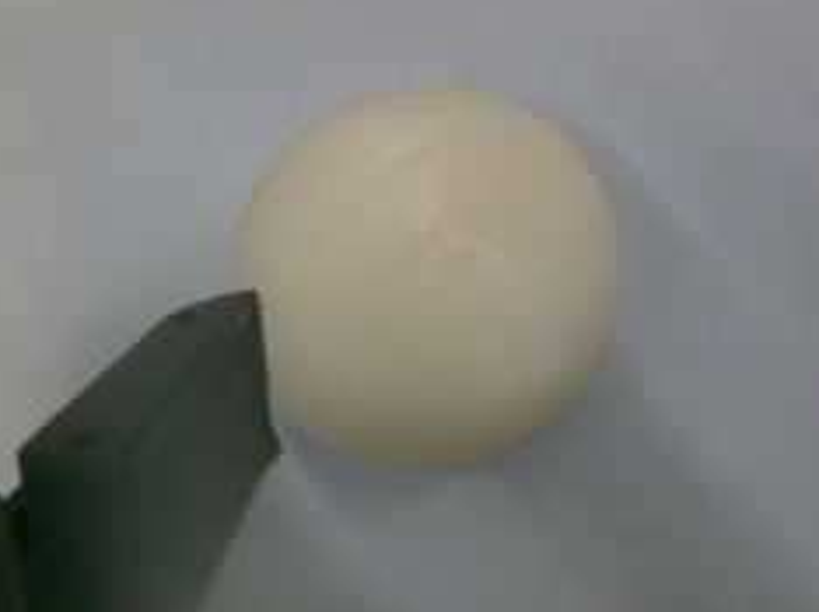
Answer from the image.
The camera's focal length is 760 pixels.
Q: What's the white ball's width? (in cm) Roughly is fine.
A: 6
